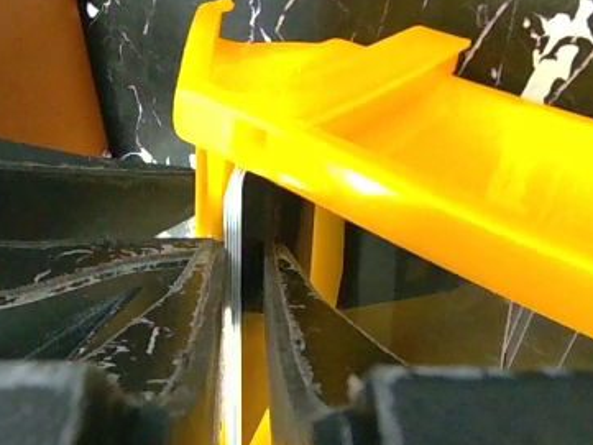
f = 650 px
the surface at (309, 399) camera distance: 6.5 cm.
sensor-to-surface at (533, 181) distance: 11.5 cm.
distance from camera to the surface at (342, 173): 10.1 cm.
